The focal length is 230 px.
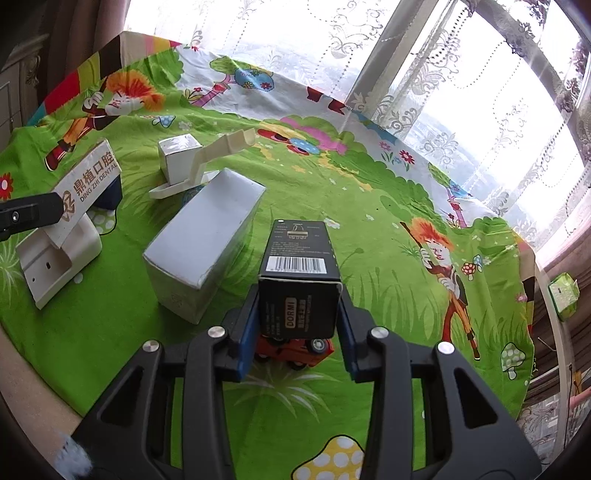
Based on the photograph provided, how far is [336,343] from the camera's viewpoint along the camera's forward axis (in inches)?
6.44

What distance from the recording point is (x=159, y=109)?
0.976ft

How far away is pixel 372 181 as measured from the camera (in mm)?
399

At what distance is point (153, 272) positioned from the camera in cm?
9.5

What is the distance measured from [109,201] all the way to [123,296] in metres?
0.090

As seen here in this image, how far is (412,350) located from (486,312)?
1.079 feet

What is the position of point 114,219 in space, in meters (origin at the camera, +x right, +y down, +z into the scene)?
(-0.164, -0.008, 0.153)

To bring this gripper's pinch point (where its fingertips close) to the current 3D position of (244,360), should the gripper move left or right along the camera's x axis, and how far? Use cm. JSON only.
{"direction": "left", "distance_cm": 2.1}

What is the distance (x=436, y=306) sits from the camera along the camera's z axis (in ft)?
0.766

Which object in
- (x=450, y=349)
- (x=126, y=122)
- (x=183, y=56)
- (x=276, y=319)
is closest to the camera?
(x=450, y=349)

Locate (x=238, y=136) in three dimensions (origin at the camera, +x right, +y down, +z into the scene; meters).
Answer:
(-0.037, -0.056, 0.127)

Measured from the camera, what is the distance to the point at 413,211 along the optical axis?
0.391m

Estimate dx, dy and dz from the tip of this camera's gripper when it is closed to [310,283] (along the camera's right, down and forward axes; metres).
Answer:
(0.003, -0.014, -0.035)

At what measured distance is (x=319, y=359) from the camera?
130 mm

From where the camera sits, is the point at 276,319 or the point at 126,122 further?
the point at 126,122

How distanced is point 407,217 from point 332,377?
304 millimetres

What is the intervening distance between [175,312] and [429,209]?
0.467 metres

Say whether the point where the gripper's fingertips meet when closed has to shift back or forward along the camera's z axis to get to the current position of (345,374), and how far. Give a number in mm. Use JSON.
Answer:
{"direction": "forward", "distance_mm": 19}

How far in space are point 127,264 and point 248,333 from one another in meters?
0.125

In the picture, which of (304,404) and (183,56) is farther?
(183,56)

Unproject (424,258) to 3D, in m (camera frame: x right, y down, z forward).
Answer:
(0.185, 0.043, 0.300)

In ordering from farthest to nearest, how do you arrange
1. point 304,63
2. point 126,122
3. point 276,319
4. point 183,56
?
point 304,63 → point 183,56 → point 126,122 → point 276,319

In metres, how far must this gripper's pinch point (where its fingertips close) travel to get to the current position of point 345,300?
0.037

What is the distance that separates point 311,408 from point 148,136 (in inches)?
13.92

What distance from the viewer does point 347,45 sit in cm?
39.8

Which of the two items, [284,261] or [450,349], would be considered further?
[284,261]

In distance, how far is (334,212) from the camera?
0.281 m
